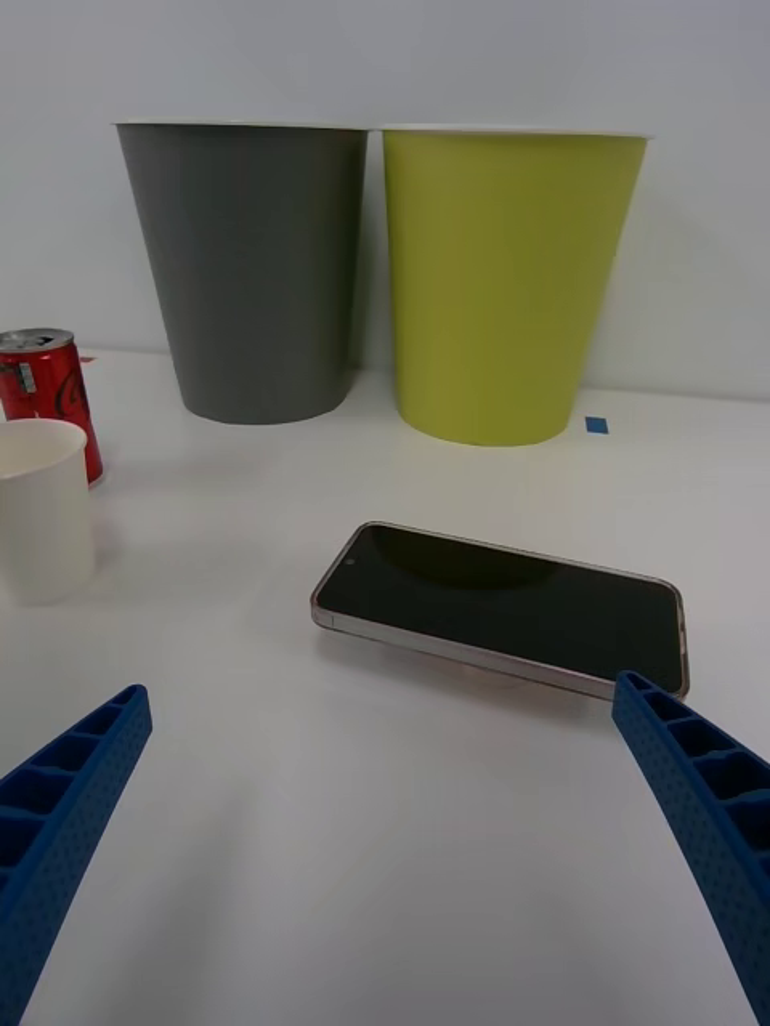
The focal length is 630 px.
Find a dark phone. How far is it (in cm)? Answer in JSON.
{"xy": [506, 605], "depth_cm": 28.7}
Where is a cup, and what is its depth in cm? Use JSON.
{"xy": [42, 505], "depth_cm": 30.4}
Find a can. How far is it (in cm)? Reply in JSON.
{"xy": [45, 395], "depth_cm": 39.6}
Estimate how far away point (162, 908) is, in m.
0.206
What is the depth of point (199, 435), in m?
0.530
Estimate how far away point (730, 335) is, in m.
0.609
